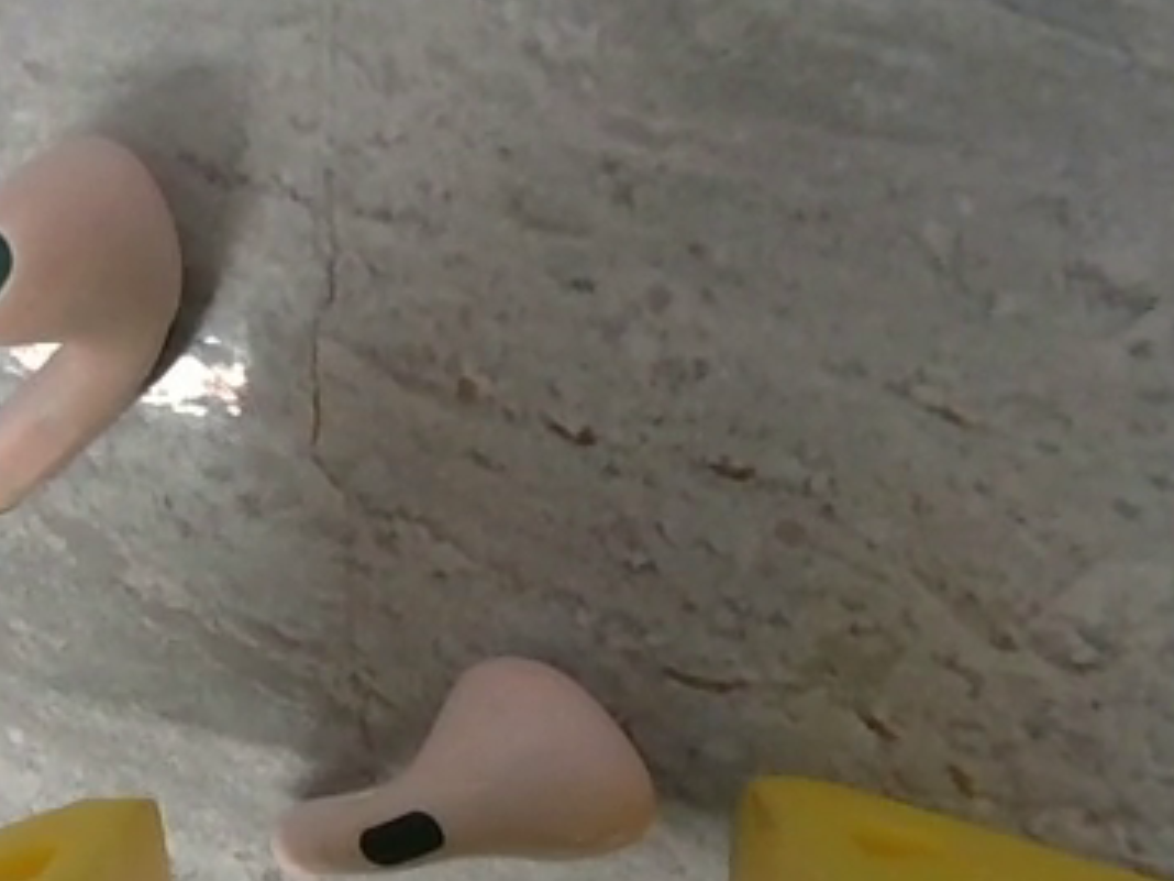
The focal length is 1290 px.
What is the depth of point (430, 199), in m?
0.085
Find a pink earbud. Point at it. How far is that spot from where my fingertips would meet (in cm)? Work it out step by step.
Where the fingertips would meet: at (452, 847), depth ≈ 9.4 cm
Pink earbud: at (522, 770), depth ≈ 8.8 cm
Ahead = object depth − fingertip depth = 8.8 − 9.4 = -0.6 cm
Right of the fingertips ≈ 0.5 cm
Down from the fingertips ≈ -0.7 cm
Total distance = √(ahead² + right² + down²) = √((-0.6)² + 0.5² + (-0.7)²) = 1.0 cm
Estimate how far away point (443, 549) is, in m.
0.094
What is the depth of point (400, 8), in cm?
8.1
